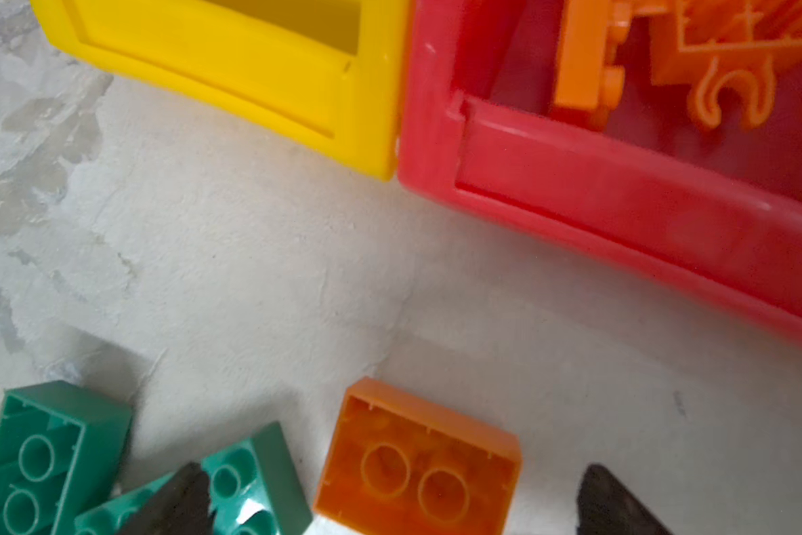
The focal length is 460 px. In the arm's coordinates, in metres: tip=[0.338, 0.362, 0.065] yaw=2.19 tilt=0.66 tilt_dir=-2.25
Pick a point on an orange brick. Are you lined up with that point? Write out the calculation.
Orange brick: at (421, 470)
Spot straight below the gripper: (410, 464)
Error right in the picture: about 0.002 m
Error up in the picture: about -0.002 m
Picture right, in the arm's axes = (cos(yaw), sin(yaw)) = (cos(2.19), sin(2.19)) = (-0.580, 0.814)
Picture up, in the arm's axes = (-sin(yaw), cos(yaw)) = (-0.814, -0.580)
Move = error right * picture right + error up * picture up = 0.002 * (-0.580, 0.814) + (-0.002) * (-0.814, -0.580) = (0.000, 0.003) m
Target = tip + move = (0.338, 0.362) + (0.000, 0.003) = (0.338, 0.365) m
Distance to move = sqrt(0.000^2 + 0.003^2) = 0.003 m
Lined up (within 0.02 m)? 0.003 < 0.02, so yes
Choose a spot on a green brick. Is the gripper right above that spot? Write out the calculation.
Green brick: at (59, 432)
Spot straight below the gripper: (410, 464)
Error right in the picture: about -0.112 m
Error up in the picture: about 0.003 m
Picture right, in the arm's axes = (cos(yaw), sin(yaw)) = (cos(2.19), sin(2.19)) = (-0.580, 0.814)
Picture up, in the arm's axes = (-sin(yaw), cos(yaw)) = (-0.814, -0.580)
Move = error right * picture right + error up * picture up = -0.112 * (-0.580, 0.814) + 0.003 * (-0.814, -0.580) = (0.063, -0.093) m
Target = tip + move = (0.338, 0.362) + (0.063, -0.093) = (0.401, 0.269) m
Distance to move = sqrt(0.063^2 + (-0.093)^2) = 0.112 m
Lined up (within 0.02 m)? 0.112 >= 0.02, so no
